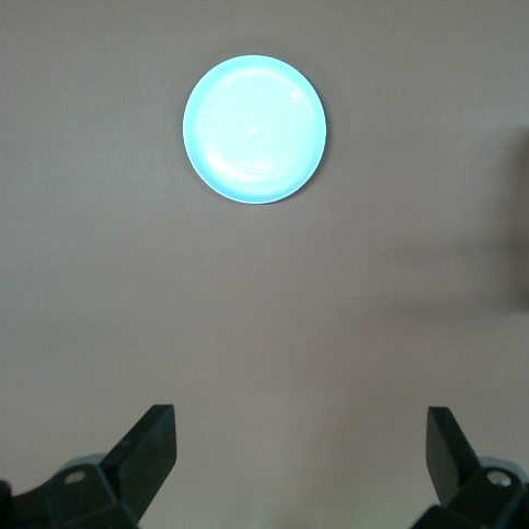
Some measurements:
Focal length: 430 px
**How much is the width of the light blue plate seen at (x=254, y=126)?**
7.2 inches.

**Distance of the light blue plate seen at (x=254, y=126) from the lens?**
22.0 inches.

